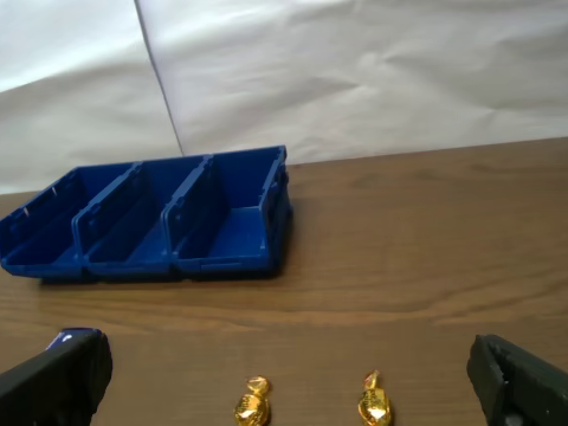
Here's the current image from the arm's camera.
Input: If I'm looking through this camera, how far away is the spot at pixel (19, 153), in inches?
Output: 26.8 inches
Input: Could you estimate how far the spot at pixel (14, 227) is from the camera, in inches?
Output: 16.8 inches
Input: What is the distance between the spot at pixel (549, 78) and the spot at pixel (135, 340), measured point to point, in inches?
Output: 23.3 inches
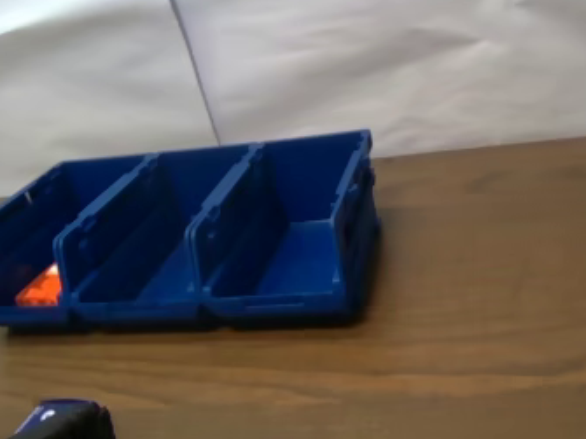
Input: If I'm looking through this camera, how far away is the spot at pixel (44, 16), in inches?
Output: 24.8 inches
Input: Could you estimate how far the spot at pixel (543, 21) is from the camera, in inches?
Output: 19.7 inches
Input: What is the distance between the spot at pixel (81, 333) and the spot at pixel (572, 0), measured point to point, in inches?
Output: 19.5 inches
